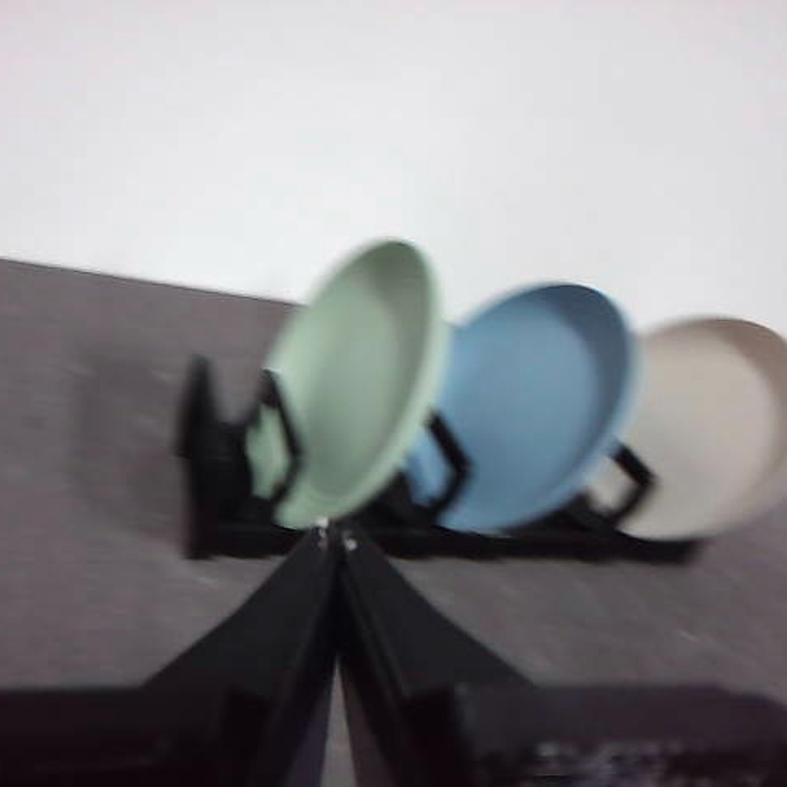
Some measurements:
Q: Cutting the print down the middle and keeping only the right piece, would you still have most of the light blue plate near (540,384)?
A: Yes.
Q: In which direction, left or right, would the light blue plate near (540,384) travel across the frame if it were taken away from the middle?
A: Right.
